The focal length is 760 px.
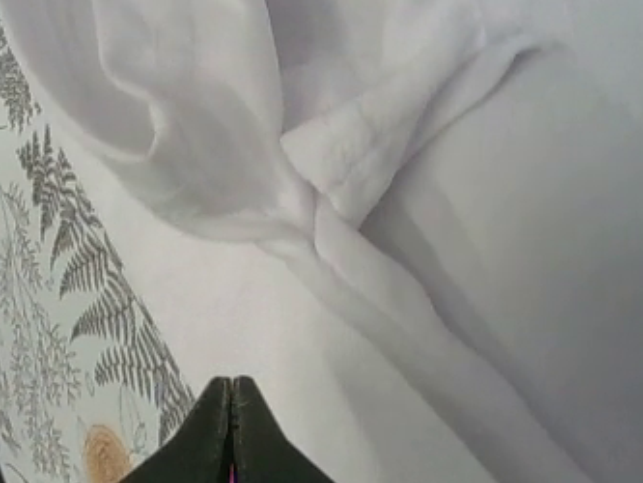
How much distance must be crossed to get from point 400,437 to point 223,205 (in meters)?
0.07

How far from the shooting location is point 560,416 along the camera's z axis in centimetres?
14.5

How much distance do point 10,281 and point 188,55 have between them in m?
0.22

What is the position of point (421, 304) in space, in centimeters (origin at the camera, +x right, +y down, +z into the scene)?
(2.0, 1.3, 15.6)

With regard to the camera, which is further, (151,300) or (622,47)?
(151,300)

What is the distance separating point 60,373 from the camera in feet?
0.99

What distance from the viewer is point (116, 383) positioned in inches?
10.55

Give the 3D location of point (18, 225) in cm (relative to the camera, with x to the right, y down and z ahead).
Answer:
(-13.0, -0.7, 31.5)

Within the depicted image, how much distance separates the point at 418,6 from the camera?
0.15 meters

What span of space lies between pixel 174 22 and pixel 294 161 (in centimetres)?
3.6

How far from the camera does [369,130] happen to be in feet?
0.49

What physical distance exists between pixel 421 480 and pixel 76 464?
18.6 cm

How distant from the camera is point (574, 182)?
0.456 ft

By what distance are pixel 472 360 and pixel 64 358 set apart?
0.645 ft

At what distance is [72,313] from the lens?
0.945 feet

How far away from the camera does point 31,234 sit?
1.006 feet

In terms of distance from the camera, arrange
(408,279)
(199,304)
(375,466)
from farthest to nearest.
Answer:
(199,304) > (375,466) > (408,279)

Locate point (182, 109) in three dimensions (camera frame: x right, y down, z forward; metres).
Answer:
(-0.027, -0.025, 0.144)

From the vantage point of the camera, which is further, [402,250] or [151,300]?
[151,300]

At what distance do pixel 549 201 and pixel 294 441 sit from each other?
0.10 meters

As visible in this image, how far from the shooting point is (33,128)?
293 mm

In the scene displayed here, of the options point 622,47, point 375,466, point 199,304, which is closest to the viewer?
point 622,47
